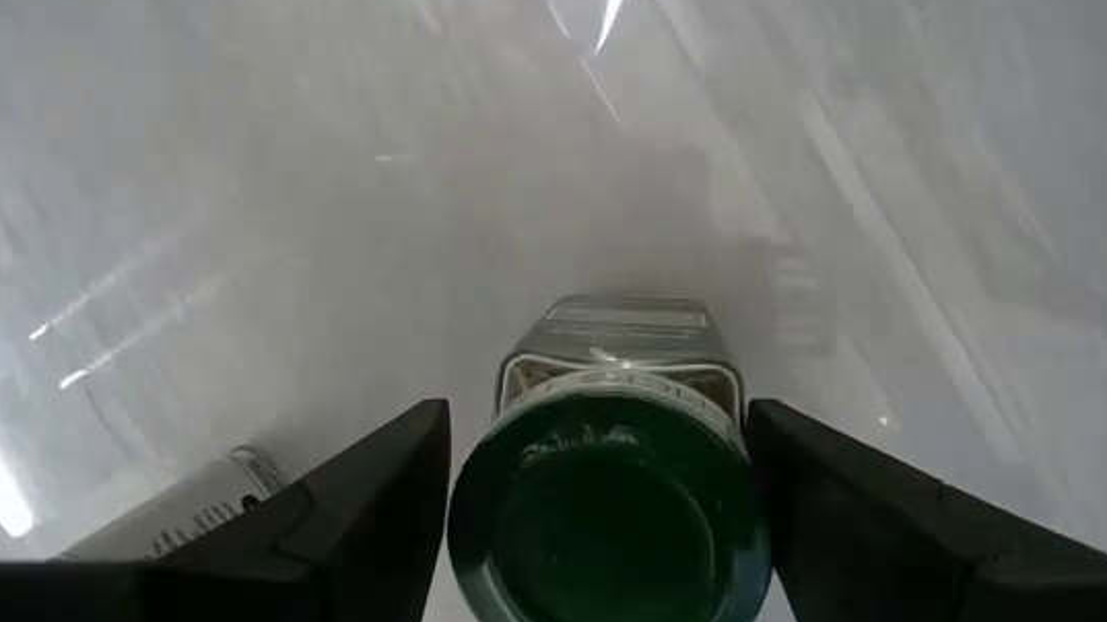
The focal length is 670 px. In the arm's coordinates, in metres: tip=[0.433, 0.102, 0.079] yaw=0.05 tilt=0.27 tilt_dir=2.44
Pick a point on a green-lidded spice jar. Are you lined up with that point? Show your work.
Green-lidded spice jar: at (607, 538)
Where the gripper would land: (606, 433)
Gap right in the image ~ 0.003 m
Gap up in the image ~ -0.007 m
Image right, in the arm's axes = (cos(yaw), sin(yaw)) = (cos(0.05), sin(0.05)) = (0.999, 0.050)
Image up, in the arm's axes = (-sin(yaw), cos(yaw)) = (-0.050, 0.999)
Move = gap right * image right + gap up * image up = 0.003 * (0.999, 0.050) + (-0.007) * (-0.050, 0.999) = (0.003, -0.007) m
Target = tip + move = (0.433, 0.102) + (0.003, -0.007) = (0.436, 0.095) m
Distance to move = sqrt(0.003**2 + (-0.007)**2) = 0.008 m
Lined up (within 0.02 m)? 0.008 < 0.02, so yes
